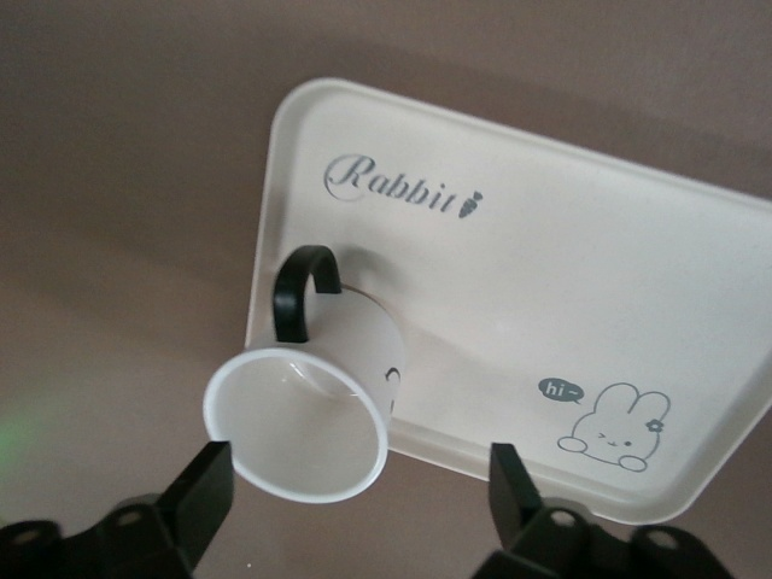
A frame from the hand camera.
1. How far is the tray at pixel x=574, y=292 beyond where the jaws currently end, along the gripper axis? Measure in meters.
0.105 meters
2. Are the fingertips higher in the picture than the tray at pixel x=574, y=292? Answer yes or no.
no
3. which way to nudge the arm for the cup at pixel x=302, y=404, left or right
left
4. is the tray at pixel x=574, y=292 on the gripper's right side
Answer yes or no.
yes
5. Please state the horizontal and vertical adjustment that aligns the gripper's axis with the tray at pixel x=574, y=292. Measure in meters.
0.115 meters right and 0.054 meters up
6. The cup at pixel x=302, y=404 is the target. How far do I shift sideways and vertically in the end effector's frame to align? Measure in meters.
0.046 meters left and 0.020 meters down
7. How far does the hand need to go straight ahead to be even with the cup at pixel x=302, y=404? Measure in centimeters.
13.5 centimeters
